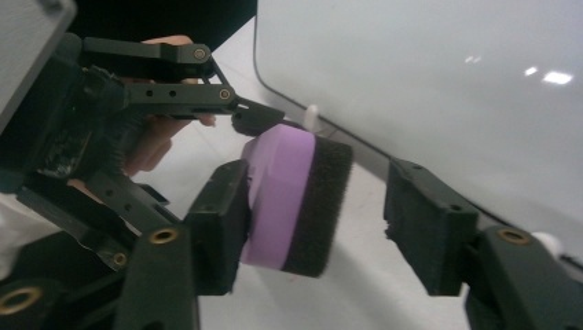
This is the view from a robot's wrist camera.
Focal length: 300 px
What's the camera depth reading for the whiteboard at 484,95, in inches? 5.3
